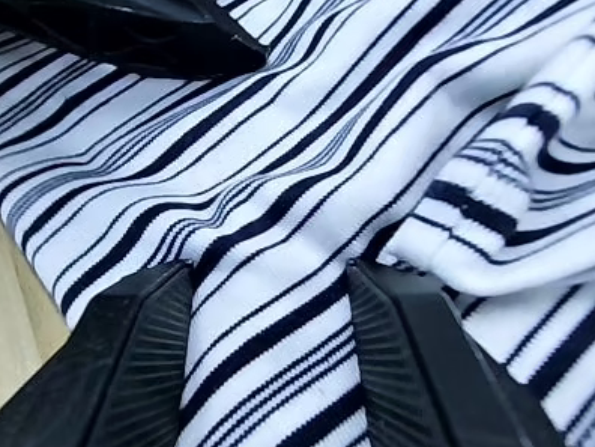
Operator: I need to know if the spot at pixel (3, 110) is closer than 300 mm to the camera.
Robot: Yep
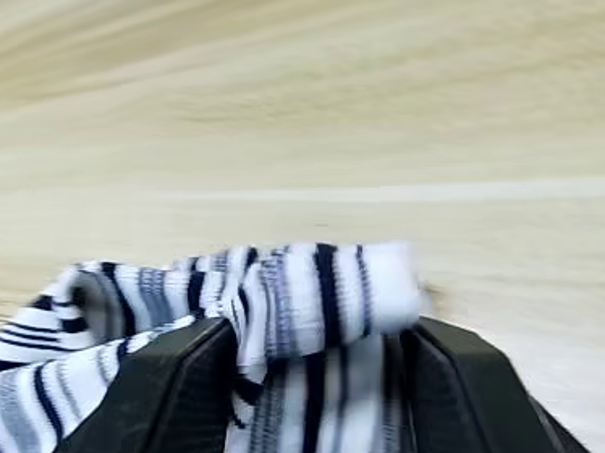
Operator: I need to know if the spot at pixel (474, 39) is closer than 70 mm to the camera.
Robot: Nope
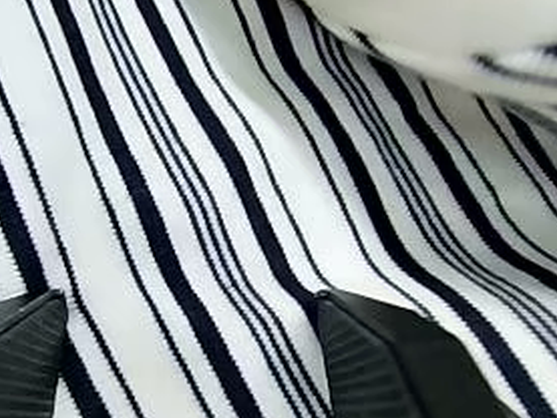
Operator: I need to know if the spot at pixel (23, 143) is closer than 80 mm to the camera.
Robot: Nope
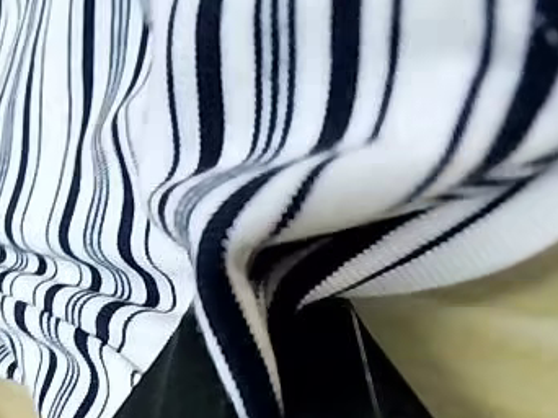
Operator: I need to know if the spot at pixel (191, 394) is closer than 40 mm to the camera.
Robot: Nope
